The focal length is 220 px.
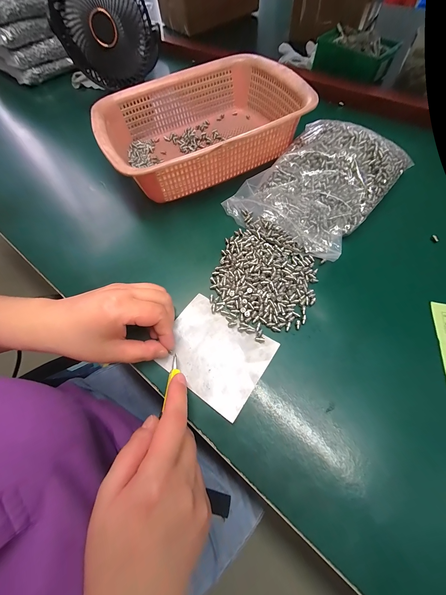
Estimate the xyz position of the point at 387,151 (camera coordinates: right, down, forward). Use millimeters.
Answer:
(216, -192, 291)

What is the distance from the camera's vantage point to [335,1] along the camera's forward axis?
0.524m

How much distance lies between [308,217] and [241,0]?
2.621 feet

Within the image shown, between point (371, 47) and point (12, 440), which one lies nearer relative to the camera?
point (12, 440)

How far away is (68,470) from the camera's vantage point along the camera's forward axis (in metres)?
0.181

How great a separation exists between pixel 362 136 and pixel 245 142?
0.510 feet

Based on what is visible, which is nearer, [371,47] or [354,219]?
[354,219]

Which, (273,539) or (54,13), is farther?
(273,539)

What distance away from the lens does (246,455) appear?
7.53 inches

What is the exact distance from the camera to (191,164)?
0.950 ft

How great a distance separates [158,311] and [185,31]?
884 millimetres

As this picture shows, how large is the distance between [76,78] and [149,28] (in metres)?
0.287

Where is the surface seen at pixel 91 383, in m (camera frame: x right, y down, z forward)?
(-0.235, 0.153, 0.396)

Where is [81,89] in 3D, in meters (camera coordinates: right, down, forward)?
(-0.346, -0.507, 0.539)

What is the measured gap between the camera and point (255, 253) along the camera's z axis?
28.0cm

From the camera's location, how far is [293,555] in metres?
1.139

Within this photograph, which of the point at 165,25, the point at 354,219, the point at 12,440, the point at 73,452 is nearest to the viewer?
the point at 12,440

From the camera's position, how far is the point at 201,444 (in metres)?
0.376

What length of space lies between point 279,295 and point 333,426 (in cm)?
75.5

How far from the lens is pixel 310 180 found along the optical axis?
30.6 centimetres

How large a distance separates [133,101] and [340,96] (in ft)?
1.300

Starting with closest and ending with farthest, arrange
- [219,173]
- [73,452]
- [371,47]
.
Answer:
[73,452] → [219,173] → [371,47]

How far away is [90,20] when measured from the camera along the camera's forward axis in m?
0.341
